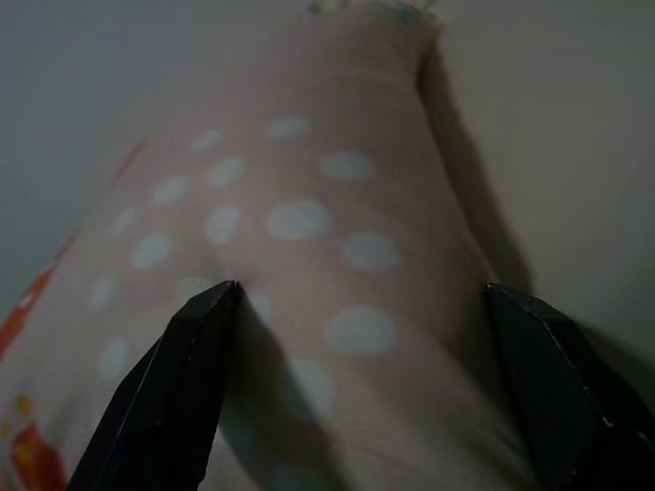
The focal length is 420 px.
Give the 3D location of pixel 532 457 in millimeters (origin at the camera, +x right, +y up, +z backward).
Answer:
(41, -42, -83)

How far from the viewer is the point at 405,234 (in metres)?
0.11

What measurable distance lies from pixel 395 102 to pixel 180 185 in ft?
0.27

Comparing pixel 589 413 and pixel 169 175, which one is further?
pixel 169 175

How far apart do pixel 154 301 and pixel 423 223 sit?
0.08 meters

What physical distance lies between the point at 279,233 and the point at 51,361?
0.295ft

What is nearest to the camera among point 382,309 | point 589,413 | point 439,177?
point 589,413

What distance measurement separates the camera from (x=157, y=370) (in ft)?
0.25

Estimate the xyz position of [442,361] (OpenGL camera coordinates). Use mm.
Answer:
(24, -24, -88)

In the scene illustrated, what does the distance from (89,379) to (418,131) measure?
5.13 inches

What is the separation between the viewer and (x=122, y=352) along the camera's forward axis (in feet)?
0.39

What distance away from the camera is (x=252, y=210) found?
0.383ft

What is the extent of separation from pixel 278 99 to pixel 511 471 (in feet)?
0.41

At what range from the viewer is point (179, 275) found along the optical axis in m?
0.12

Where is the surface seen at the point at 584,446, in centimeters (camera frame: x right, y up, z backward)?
(4.2, -3.3, -6.9)

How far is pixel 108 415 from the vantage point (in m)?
0.07

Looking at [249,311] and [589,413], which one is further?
[249,311]

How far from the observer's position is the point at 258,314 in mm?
104

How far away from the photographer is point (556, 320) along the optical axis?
8.4 centimetres

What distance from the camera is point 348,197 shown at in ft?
0.36

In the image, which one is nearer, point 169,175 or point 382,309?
point 382,309

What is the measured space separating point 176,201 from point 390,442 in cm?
9.6

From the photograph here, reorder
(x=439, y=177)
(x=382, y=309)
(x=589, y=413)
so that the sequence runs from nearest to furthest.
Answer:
(x=589, y=413) < (x=382, y=309) < (x=439, y=177)
